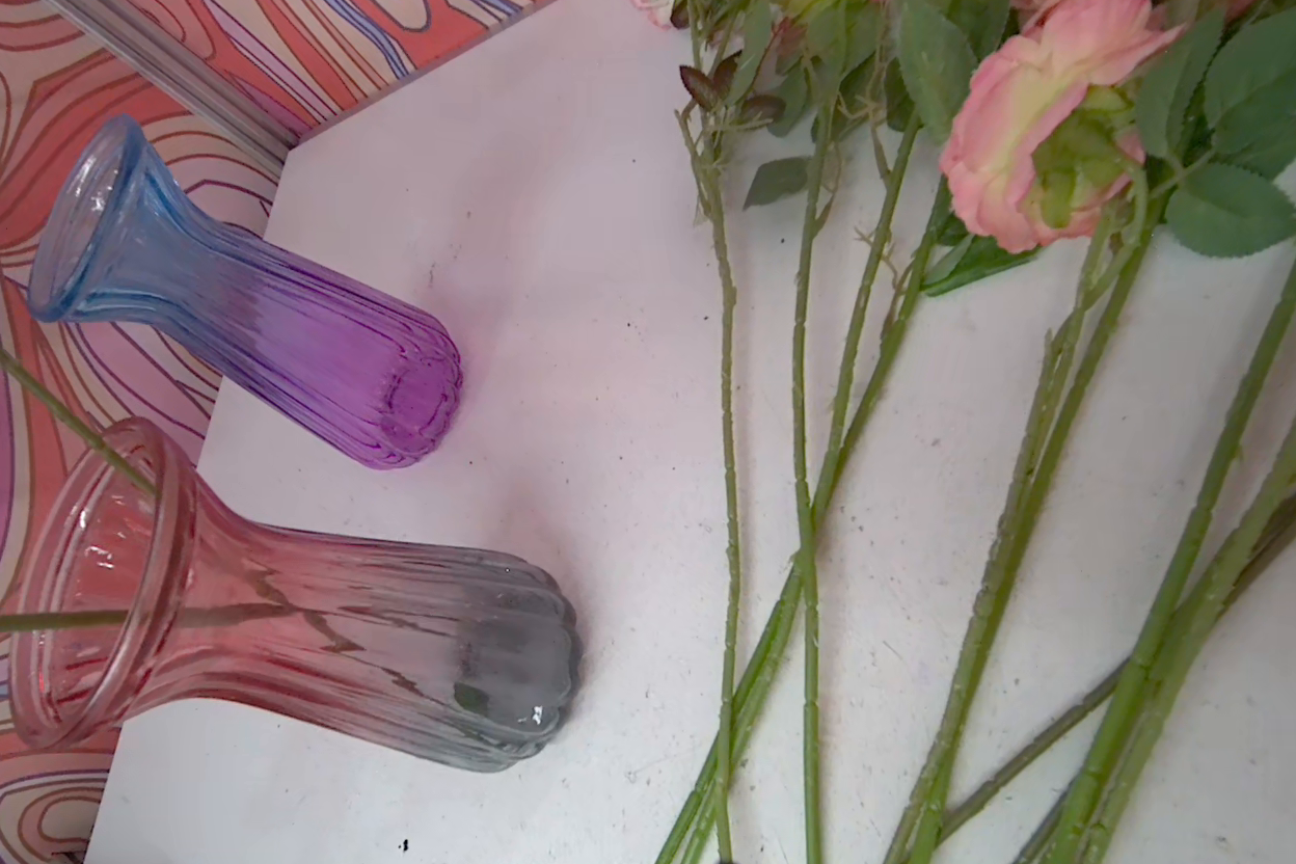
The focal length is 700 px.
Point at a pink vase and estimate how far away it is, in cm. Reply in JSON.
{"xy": [400, 644], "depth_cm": 27.8}
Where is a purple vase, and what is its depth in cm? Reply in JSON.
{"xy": [330, 349], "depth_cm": 39.7}
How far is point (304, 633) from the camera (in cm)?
24.9
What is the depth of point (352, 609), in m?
0.266
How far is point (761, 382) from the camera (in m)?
0.338
